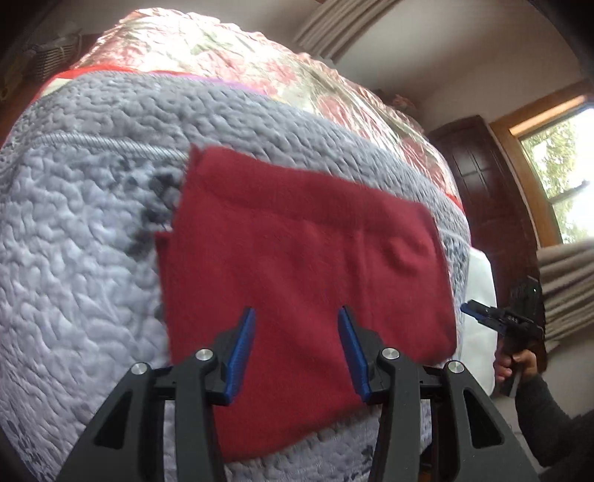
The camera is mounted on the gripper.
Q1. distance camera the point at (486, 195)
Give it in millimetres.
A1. 1040 millimeters.

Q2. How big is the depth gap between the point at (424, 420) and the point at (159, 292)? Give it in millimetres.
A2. 147 millimeters.

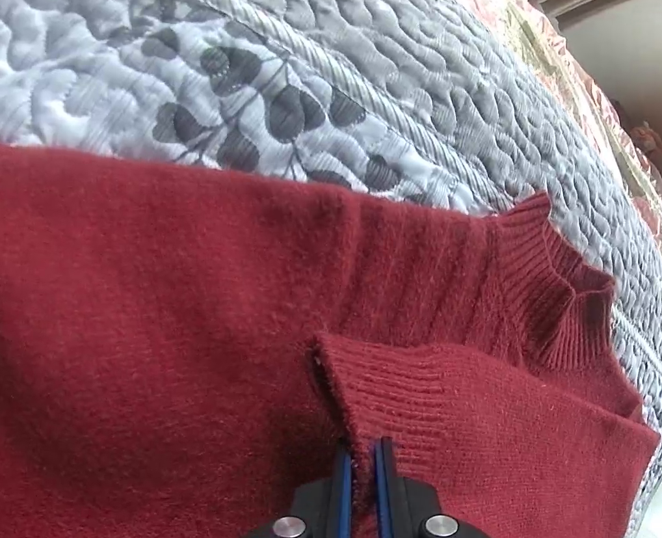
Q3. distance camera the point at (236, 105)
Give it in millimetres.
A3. 164 millimeters.

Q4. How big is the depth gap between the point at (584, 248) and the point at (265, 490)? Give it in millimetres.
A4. 137 millimeters.

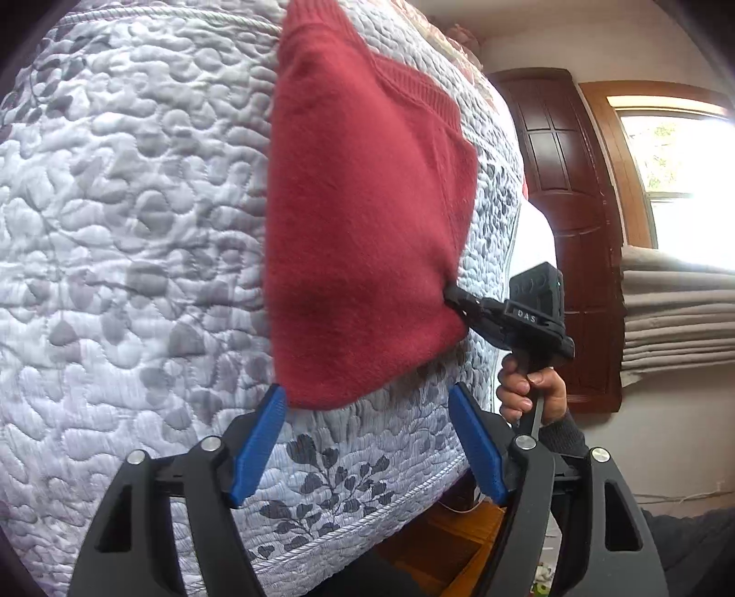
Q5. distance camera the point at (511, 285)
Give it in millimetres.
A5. 323 millimeters.

